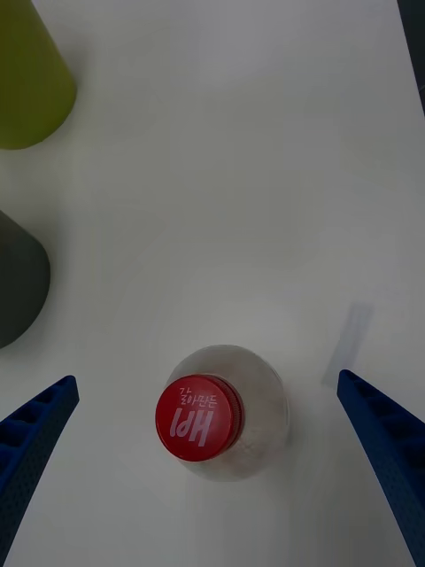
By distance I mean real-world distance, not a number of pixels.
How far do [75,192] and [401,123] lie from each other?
386 millimetres

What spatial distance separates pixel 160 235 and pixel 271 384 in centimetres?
25.8

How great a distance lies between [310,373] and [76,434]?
0.776 ft

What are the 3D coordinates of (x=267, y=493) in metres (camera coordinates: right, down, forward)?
(0.048, 0.178, 0.295)

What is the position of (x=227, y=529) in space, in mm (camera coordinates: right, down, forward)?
(14, 208, 293)

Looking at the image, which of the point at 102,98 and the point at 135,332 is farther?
the point at 102,98

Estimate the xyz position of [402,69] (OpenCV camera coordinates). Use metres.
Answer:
(0.217, -0.245, 0.392)

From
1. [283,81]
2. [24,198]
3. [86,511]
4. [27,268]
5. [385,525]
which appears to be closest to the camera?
[385,525]

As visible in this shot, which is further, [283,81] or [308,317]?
[283,81]

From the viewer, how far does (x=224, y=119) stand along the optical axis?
0.422 meters

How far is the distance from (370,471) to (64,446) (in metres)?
0.284

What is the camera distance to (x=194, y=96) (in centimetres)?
44.3

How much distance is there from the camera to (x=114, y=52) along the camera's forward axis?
19.61 inches

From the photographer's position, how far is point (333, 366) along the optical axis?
0.314 meters

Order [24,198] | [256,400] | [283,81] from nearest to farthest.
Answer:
[256,400]
[283,81]
[24,198]

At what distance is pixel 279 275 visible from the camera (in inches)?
13.78

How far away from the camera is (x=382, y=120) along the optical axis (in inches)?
14.87

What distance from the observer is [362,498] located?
11.03 inches

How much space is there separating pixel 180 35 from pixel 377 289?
433 millimetres

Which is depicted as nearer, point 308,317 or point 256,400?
point 256,400

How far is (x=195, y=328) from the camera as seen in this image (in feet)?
1.154

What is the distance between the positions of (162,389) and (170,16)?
51.4 cm

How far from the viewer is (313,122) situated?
0.395 m
